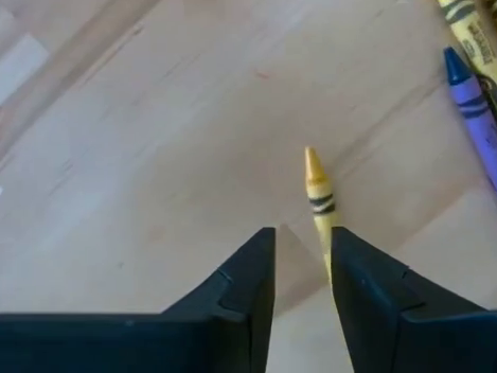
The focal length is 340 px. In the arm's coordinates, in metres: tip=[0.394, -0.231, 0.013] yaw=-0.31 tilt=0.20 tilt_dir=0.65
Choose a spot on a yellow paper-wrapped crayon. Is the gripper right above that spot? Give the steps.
Yellow paper-wrapped crayon: at (319, 189)
Where the gripper would land: (297, 230)
Gap right in the picture ≈ 0.007 m
Gap up in the picture ≈ 0.016 m
Picture right, in the arm's axes = (cos(yaw), sin(yaw)) = (cos(-0.31), sin(-0.31)) = (0.952, -0.305)
Picture up, in the arm's axes = (-sin(yaw), cos(yaw)) = (0.305, 0.952)
Move = gap right * picture right + gap up * picture up = 0.007 * (0.952, -0.305) + 0.016 * (0.305, 0.952) = (0.012, 0.013) m
Target = tip + move = (0.394, -0.231) + (0.012, 0.013) = (0.406, -0.218) m
Distance to move = sqrt(0.012^2 + 0.013^2) = 0.018 m
Lined up (within 0.02 m)? 0.018 < 0.02, so yes
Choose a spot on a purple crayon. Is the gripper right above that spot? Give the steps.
Purple crayon: at (465, 88)
Where the gripper would land: (297, 230)
Gap right in the picture ≈ 0.057 m
Gap up in the picture ≈ 0.049 m
Picture right, in the arm's axes = (cos(yaw), sin(yaw)) = (cos(-0.31), sin(-0.31)) = (0.952, -0.305)
Picture up, in the arm's axes = (-sin(yaw), cos(yaw)) = (0.305, 0.952)
Move = gap right * picture right + gap up * picture up = 0.057 * (0.952, -0.305) + 0.049 * (0.305, 0.952) = (0.069, 0.029) m
Target = tip + move = (0.394, -0.231) + (0.069, 0.029) = (0.463, -0.202) m
Distance to move = sqrt(0.069^2 + 0.029^2) = 0.075 m
Lined up (within 0.02 m)? 0.075 >= 0.02, so no
